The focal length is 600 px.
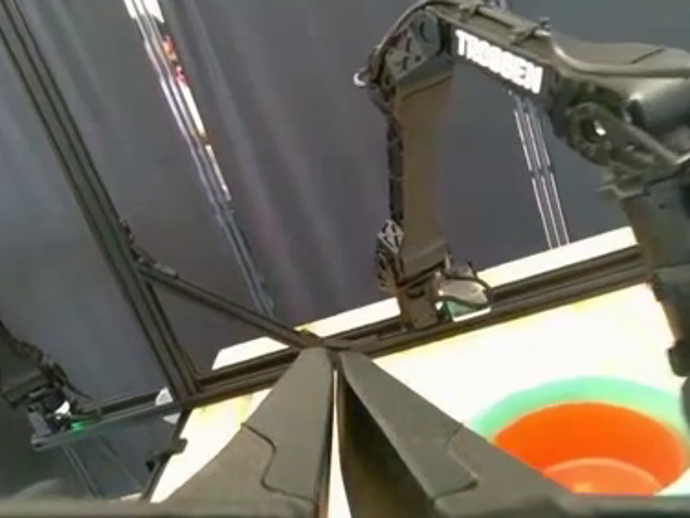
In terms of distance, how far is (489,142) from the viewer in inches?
67.52

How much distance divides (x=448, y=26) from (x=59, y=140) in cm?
50.5

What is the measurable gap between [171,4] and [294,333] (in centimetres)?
119.3

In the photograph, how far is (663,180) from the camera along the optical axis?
369mm

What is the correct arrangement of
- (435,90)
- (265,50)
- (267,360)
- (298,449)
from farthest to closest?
(265,50) → (267,360) → (435,90) → (298,449)

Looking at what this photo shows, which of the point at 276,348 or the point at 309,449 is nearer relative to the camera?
the point at 309,449

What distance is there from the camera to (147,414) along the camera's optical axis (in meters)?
0.907

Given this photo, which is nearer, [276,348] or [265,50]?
[276,348]

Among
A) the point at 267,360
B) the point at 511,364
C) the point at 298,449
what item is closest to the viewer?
the point at 298,449

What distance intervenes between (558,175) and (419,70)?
1.275 metres

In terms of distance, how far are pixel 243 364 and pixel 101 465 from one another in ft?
1.164

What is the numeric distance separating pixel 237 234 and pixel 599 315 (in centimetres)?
123.8

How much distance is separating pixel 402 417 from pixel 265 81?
5.629 feet

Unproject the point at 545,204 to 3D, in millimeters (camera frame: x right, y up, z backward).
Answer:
(558, 150, -1754)

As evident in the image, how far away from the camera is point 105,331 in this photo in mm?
1833

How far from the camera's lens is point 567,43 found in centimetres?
45.1

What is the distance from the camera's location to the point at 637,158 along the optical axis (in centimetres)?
37.5

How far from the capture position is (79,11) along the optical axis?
5.465 ft

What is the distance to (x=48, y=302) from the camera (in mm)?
1820

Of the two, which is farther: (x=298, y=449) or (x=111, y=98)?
(x=111, y=98)

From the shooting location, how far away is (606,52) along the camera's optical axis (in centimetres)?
42.5

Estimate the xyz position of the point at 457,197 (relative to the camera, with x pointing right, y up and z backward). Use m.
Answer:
(0.316, 0.174, -1.761)

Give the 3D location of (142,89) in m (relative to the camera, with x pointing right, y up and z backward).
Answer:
(-0.602, 0.502, -1.719)
